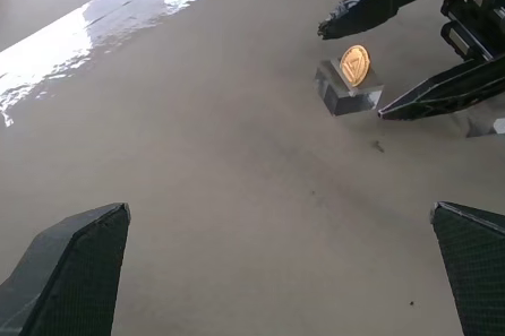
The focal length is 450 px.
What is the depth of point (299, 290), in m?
0.21
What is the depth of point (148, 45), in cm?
30.4
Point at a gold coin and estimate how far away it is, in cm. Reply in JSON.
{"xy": [357, 60], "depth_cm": 25.0}
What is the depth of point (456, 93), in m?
0.24
